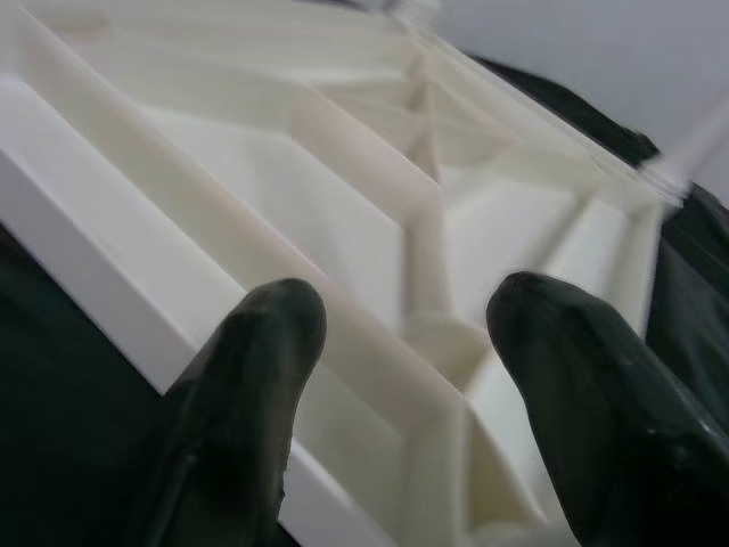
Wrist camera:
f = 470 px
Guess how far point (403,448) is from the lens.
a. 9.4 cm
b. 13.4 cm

b

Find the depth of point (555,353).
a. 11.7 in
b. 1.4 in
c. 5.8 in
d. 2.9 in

d

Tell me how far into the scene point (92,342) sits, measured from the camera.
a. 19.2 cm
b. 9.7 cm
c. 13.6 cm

c

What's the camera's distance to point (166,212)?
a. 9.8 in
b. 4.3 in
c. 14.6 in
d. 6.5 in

d

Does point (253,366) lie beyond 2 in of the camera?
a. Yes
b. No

a

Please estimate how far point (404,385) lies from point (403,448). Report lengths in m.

0.018 m.

